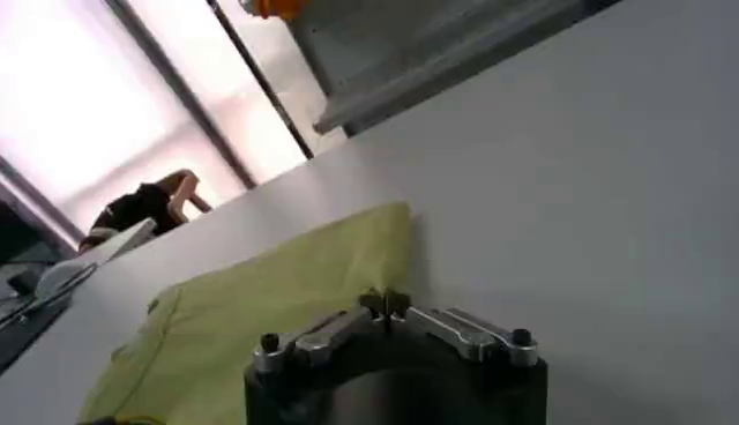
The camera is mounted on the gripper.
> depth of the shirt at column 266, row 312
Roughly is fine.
Around 291 mm.
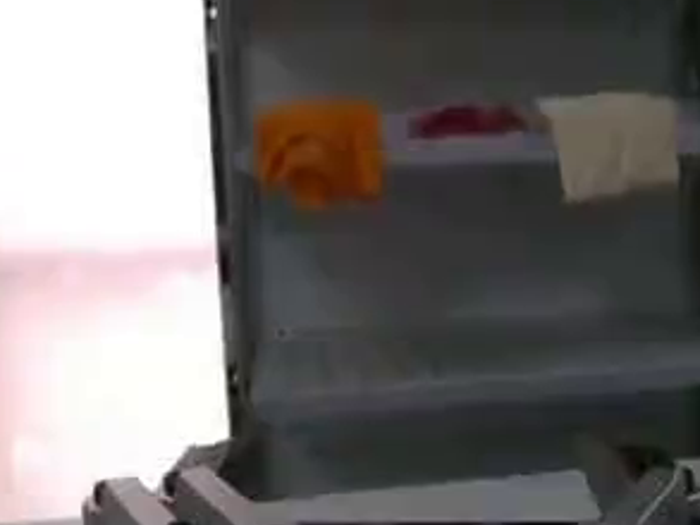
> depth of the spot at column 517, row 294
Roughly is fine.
Around 1566 mm.
